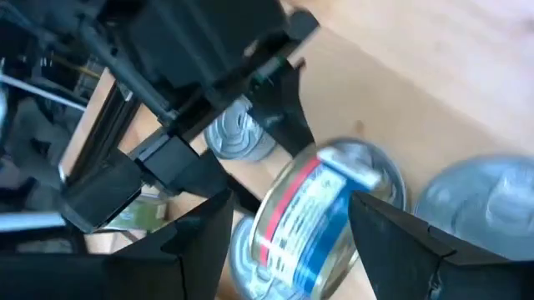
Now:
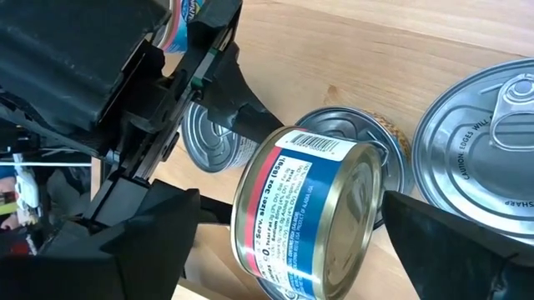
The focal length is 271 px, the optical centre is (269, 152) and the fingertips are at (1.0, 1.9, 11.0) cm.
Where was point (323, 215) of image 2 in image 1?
[342, 234]
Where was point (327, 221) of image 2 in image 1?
[342, 240]
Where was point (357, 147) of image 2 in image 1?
[383, 180]
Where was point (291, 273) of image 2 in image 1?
[298, 270]
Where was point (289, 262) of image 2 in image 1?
[301, 260]
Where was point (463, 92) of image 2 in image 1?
[473, 169]
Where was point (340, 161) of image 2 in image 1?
[369, 186]
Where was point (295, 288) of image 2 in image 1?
[296, 282]
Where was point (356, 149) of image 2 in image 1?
[382, 181]
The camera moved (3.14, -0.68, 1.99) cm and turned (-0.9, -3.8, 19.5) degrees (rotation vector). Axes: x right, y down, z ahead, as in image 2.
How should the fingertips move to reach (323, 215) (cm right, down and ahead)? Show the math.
In image 1: (342, 234)
Lens distortion: small
Corrected for the turn = (342, 234) rotated by (0.9, 3.8, -19.5) degrees = (384, 199)
Parallax in x = 384 − 323 = 61 px
Pixels from centre = 384 − 269 = 115 px
Depth = (focal length × move right − pixels from centre × move ahead) ÷ parallax = (271 × 3.14 − 115 × 1.99) ÷ 61 = (850.94 − 228.85) ÷ 61 = 622.09 ÷ 61 = 10.2 cm
Right of the camera = (x − centre x) × depth ÷ focal length = (323 − 269) × 10.2 ÷ 271 = 2.0 cm
Down from the camera = (y − centre y) × depth ÷ focal length = (215 − 152) × 10.2 ÷ 271 = 2.4 cm
Offset = (right, down, depth) − fingertips = (2.0, 2.4, 10.2) − (1.0, 1.9, 11.0) = (1.0, 0.5, -0.8) cm
Between the fingers? yes
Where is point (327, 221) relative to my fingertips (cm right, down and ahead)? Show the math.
In image 1: (342, 240)
Lens distortion: small
Corrected for the turn = (342, 240) rotated by (0.9, 3.8, -19.5) degrees = (386, 204)
Parallax in x = 386 − 327 = 59 px
Pixels from centre = 386 − 269 = 117 px
Depth = (focal length × move right − pixels from centre × move ahead) ÷ parallax = (271 × 3.14 − 117 × 1.99) ÷ 59 = (850.94 − 232.83) ÷ 59 = 618.11 ÷ 59 = 10.5 cm
Right of the camera = (x − centre x) × depth ÷ focal length = (327 − 269) × 10.5 ÷ 271 = 2.2 cm
Down from the camera = (y − centre y) × depth ÷ focal length = (221 − 152) × 10.5 ÷ 271 = 2.7 cm
Offset = (right, down, depth) − fingertips = (2.2, 2.7, 10.5) − (1.0, 1.9, 11.0) = (1.2, 0.8, -0.5) cm
Between the fingers? yes
